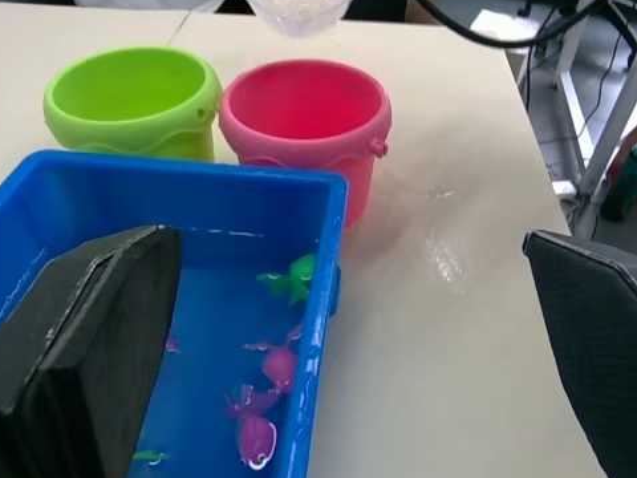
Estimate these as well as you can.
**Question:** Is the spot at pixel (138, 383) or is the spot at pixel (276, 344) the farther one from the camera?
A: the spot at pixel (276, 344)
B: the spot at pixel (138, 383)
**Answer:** A: the spot at pixel (276, 344)

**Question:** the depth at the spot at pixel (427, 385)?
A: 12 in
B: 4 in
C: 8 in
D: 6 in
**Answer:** A: 12 in

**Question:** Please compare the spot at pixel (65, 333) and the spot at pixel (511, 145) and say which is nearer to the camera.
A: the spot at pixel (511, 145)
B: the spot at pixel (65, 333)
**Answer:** B: the spot at pixel (65, 333)

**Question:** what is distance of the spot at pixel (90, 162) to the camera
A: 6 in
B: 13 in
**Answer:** B: 13 in

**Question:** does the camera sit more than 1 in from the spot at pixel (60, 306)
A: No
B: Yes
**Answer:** B: Yes

